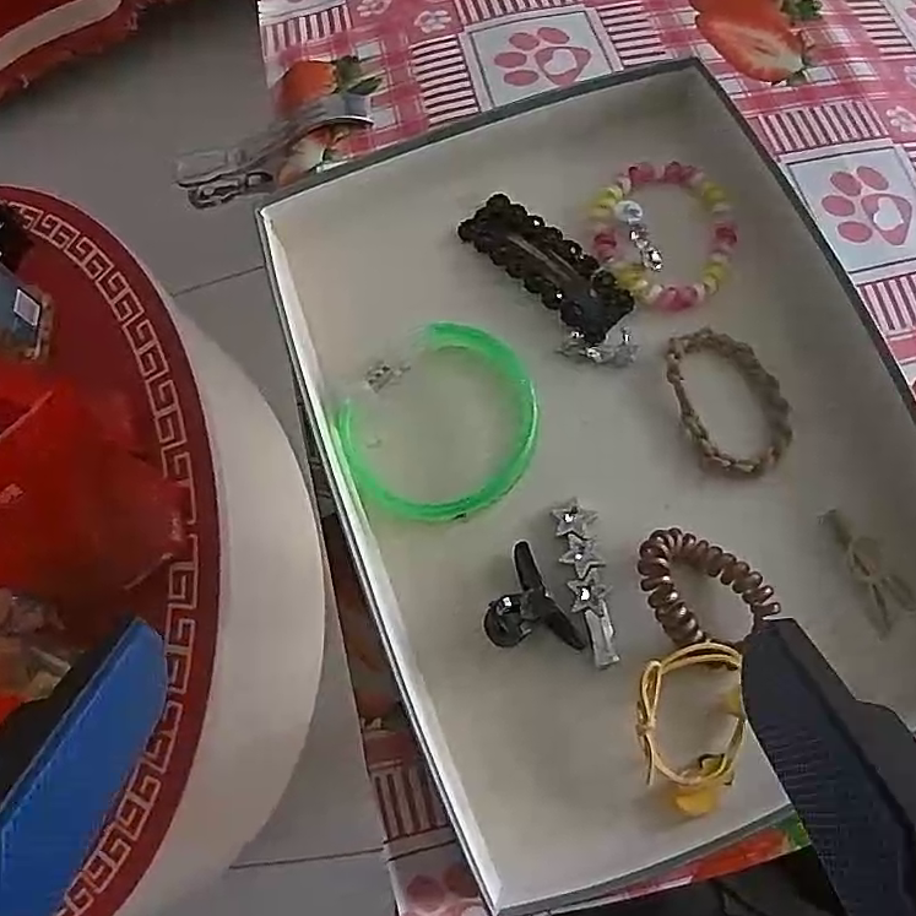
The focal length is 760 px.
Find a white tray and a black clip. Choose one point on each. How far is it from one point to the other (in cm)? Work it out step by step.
White tray: at (529, 735), depth ≈ 25.6 cm
Black clip: at (515, 613), depth ≈ 25.3 cm
Difference across the image ≈ 4.8 cm
Depth difference = 25.6 - 25.3 = 0.3 cm
Distance = sqrt(difference across the image^2 + depth difference^2) = sqrt(4.8^2 + 0.3^2) = 4.8 cm
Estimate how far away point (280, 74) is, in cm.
38.0
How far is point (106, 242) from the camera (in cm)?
60.1
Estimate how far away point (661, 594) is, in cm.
24.5
